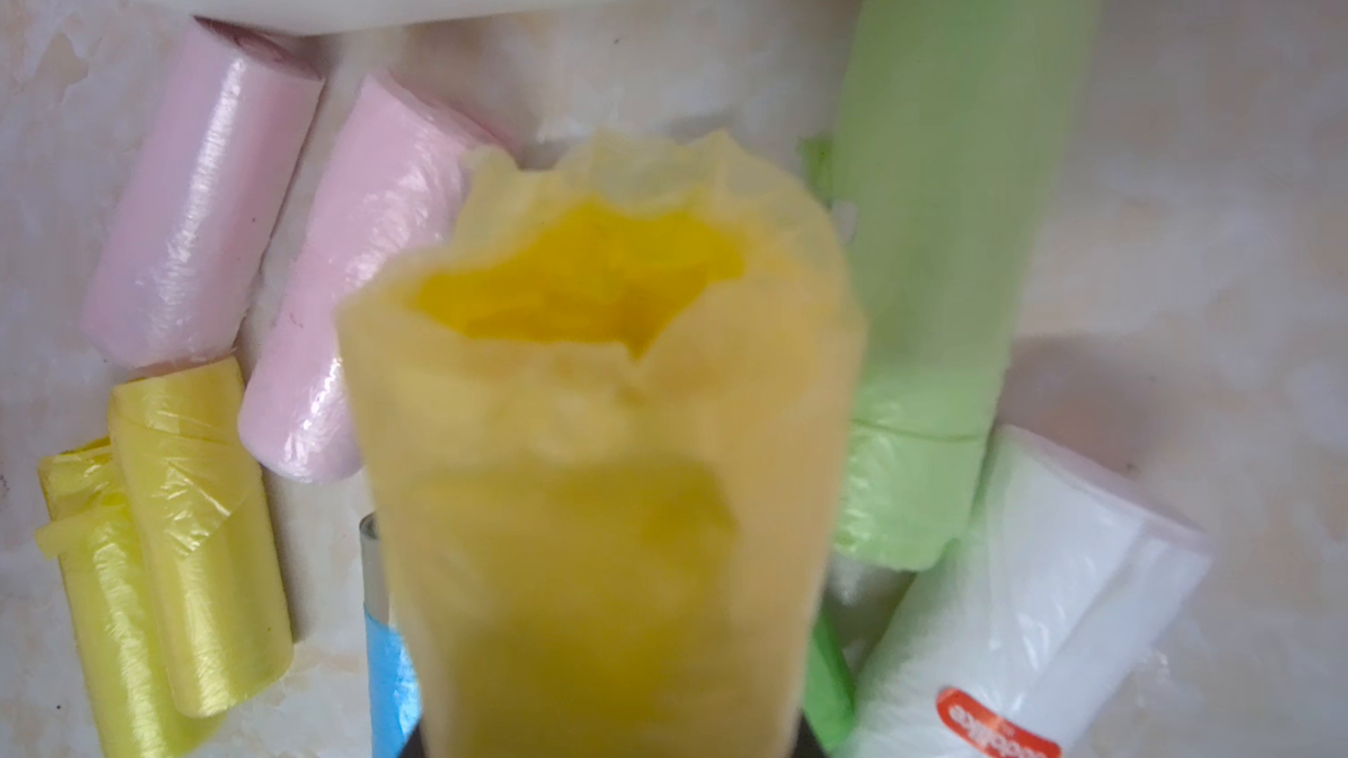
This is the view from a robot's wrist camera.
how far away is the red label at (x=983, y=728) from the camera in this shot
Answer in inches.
5.8 in.
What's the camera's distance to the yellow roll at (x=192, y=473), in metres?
0.236 m.
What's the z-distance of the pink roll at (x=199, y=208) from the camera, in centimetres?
21.9 cm.
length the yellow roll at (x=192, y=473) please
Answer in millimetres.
126 mm.
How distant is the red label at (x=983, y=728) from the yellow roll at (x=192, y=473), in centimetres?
26.9 cm.
